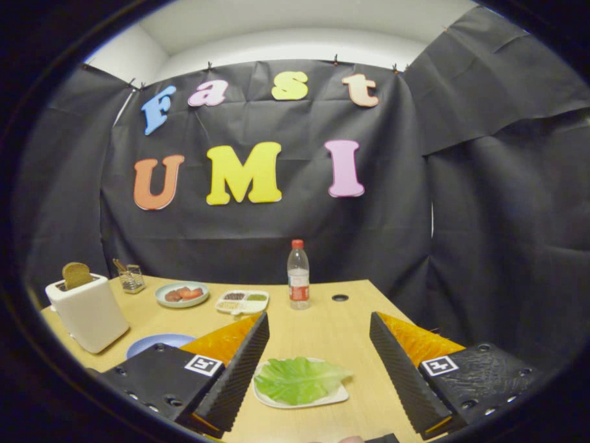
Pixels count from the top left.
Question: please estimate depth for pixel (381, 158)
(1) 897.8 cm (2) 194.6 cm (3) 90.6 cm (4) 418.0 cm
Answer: 3

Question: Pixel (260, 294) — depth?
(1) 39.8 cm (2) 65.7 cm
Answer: 2

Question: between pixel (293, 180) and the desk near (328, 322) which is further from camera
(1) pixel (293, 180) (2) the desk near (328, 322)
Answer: 1

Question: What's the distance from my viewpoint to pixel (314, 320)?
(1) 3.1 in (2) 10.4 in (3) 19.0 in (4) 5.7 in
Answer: 3

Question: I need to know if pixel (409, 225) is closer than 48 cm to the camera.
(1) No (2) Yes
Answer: 1

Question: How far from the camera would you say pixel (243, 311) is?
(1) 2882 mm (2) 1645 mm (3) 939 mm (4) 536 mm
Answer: 4

